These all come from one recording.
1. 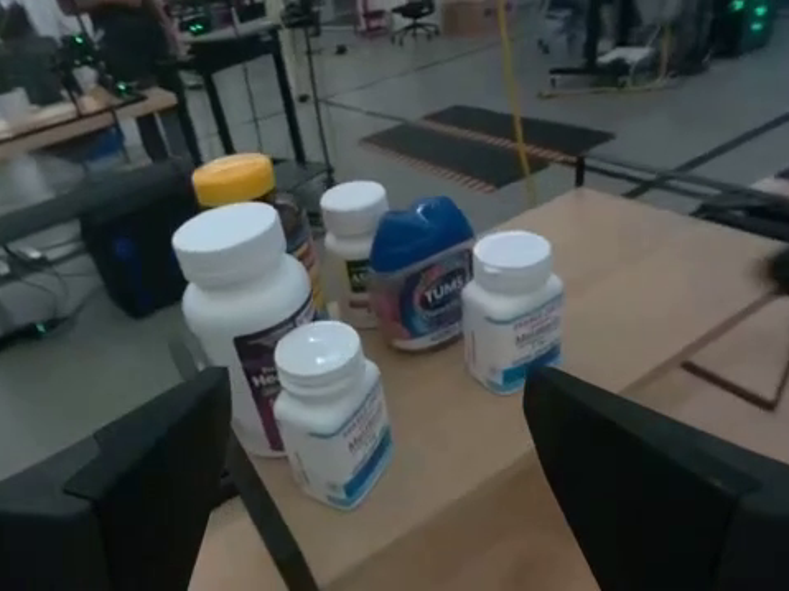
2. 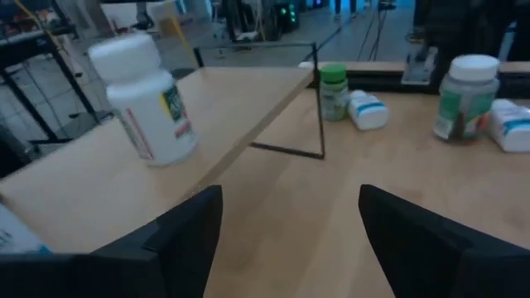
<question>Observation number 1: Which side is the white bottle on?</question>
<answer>Right.</answer>
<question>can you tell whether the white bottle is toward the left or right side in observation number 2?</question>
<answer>Left.</answer>
